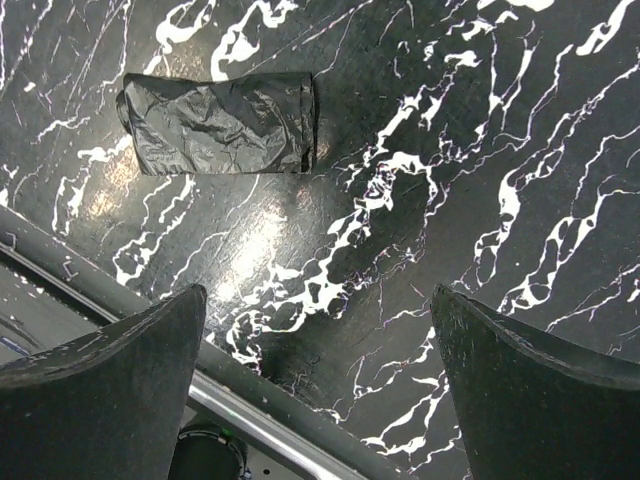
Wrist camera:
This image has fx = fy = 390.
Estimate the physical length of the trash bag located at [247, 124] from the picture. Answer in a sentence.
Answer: That's around 12.4 cm.
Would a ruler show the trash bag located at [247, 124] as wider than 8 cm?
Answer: No
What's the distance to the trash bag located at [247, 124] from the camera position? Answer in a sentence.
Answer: It's roughly 24.2 cm from the lens.
